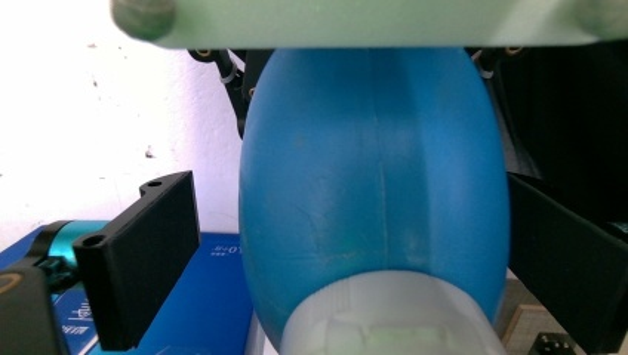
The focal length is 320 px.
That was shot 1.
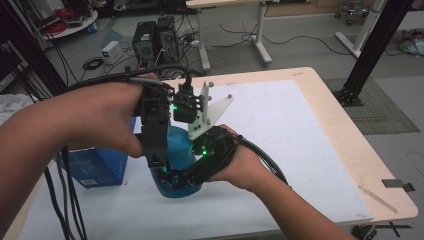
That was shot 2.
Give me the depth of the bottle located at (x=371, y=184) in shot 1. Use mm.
52 mm.
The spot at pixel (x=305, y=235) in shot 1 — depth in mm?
67 mm.
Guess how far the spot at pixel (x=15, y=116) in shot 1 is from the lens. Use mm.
294 mm.
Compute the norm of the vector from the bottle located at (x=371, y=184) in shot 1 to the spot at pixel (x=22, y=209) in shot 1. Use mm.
424 mm.
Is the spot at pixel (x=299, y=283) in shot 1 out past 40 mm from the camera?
Yes.
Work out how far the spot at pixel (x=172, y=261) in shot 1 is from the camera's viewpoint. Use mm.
87 mm.
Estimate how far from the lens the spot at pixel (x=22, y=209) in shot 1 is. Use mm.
335 mm.
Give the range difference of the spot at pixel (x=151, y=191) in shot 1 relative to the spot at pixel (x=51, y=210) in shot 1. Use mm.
-249 mm.
